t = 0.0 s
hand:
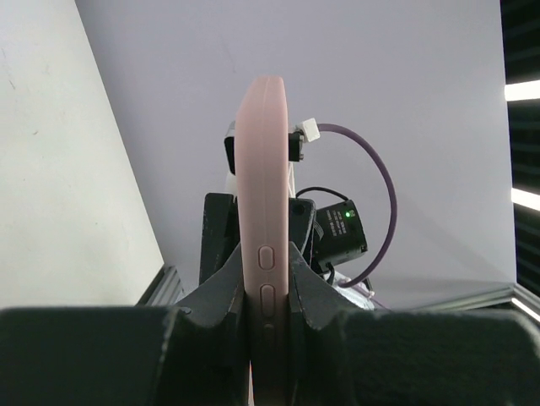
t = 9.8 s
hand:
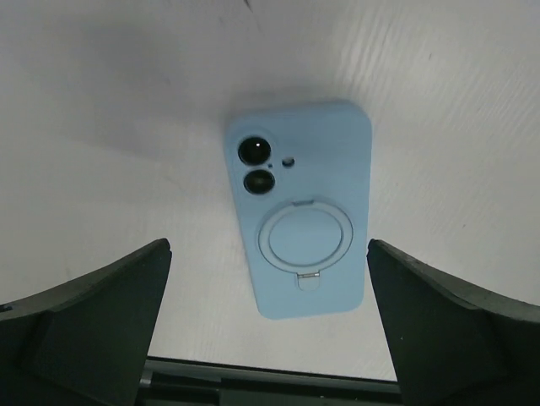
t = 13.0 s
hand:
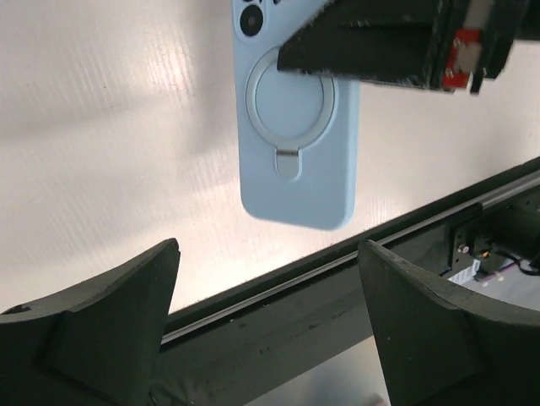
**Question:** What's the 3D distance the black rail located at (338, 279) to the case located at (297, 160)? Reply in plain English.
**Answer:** Somewhere around 23.3 cm.

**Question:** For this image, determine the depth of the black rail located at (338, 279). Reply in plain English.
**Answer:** It's roughly 38.1 cm from the lens.

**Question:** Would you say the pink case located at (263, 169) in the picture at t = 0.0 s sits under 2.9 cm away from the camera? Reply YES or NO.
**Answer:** NO

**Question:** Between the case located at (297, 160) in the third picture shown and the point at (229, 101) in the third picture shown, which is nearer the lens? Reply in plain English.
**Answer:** The case located at (297, 160) in the third picture shown, by the look of it.

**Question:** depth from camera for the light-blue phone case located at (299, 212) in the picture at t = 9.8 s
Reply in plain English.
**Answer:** 18.6 cm, roughly.

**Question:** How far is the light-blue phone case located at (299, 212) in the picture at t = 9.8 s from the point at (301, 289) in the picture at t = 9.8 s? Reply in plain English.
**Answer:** ~6.5 cm

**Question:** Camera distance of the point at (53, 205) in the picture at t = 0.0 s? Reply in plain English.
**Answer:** Close to 47.7 cm.

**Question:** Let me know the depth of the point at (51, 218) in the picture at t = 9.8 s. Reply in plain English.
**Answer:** Close to 19.5 cm.

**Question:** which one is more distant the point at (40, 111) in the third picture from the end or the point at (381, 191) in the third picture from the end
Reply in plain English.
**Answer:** The point at (381, 191) in the third picture from the end, I'd say.

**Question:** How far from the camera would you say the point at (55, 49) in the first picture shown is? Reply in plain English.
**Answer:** 57.1 cm, roughly.

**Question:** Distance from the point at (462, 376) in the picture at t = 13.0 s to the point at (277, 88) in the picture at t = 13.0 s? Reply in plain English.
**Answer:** That's roughly 15.3 cm.

